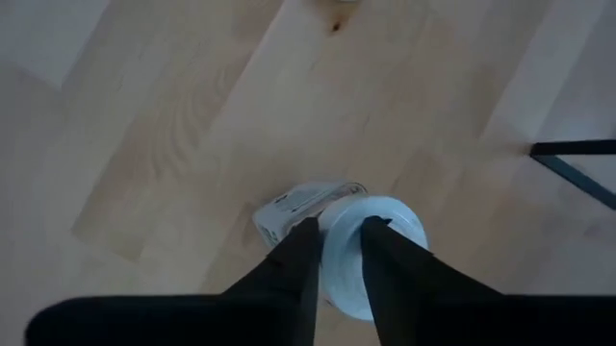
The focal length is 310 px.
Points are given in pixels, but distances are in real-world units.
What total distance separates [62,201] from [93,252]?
0.036m

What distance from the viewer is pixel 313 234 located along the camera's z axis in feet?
0.286

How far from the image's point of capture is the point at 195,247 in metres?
0.203

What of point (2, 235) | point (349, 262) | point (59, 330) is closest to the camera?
point (59, 330)

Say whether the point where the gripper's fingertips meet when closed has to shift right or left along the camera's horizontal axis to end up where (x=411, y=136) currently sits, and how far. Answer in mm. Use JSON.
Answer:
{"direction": "right", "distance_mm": 62}

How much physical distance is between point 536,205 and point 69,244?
1.090 ft

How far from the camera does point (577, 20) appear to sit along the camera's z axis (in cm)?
24.0

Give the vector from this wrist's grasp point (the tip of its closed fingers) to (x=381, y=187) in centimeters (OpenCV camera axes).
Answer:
(4.0, -0.9, 11.2)

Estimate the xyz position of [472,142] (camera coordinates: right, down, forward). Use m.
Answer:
(0.120, -0.023, 0.232)

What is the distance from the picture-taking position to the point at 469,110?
0.229 metres

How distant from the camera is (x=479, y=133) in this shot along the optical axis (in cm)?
23.2

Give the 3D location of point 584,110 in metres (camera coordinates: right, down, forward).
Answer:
(0.218, -0.051, 0.246)

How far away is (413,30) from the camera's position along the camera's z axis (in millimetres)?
218

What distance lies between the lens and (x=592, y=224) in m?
0.255

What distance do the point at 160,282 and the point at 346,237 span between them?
15.7cm

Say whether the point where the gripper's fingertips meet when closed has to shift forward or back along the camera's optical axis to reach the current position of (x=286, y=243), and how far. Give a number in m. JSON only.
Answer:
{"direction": "back", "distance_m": 0.028}

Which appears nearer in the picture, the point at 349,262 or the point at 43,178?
the point at 349,262

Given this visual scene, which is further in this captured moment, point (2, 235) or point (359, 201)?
point (2, 235)

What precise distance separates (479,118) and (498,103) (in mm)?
19

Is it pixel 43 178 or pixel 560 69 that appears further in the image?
pixel 560 69

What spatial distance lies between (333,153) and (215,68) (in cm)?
9.4

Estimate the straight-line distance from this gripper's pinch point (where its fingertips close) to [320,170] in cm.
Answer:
10.6

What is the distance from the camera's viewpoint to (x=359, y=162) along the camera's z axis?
21.8 centimetres

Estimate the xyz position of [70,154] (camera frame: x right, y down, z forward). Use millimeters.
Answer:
(-145, -12, 186)

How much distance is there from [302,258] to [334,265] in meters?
0.029

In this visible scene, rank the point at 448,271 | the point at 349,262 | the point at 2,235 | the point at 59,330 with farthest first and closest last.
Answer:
the point at 2,235
the point at 349,262
the point at 448,271
the point at 59,330

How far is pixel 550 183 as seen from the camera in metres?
0.245
